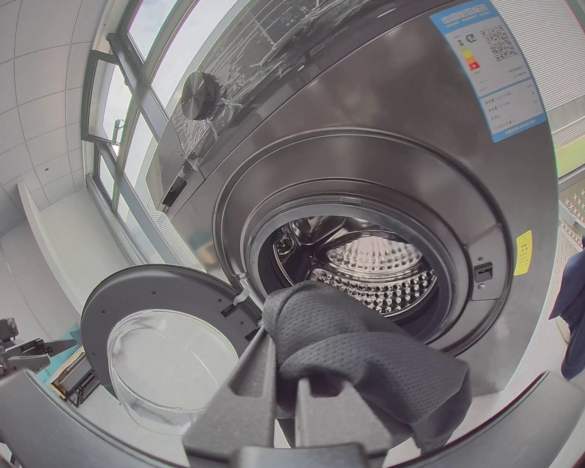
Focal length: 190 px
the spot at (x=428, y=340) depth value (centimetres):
23.7
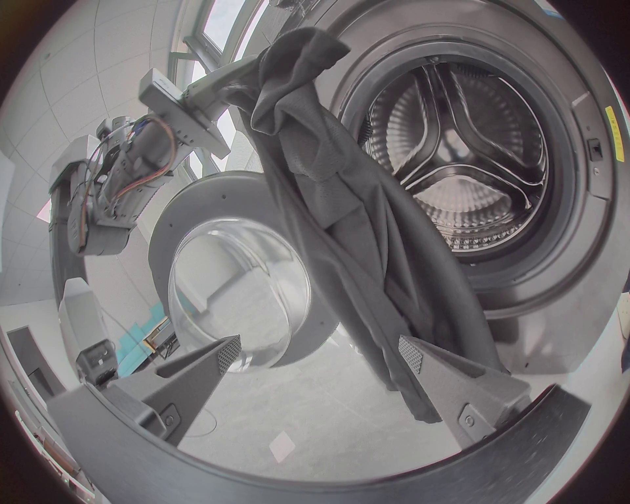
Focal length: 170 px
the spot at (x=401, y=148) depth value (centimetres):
39.5
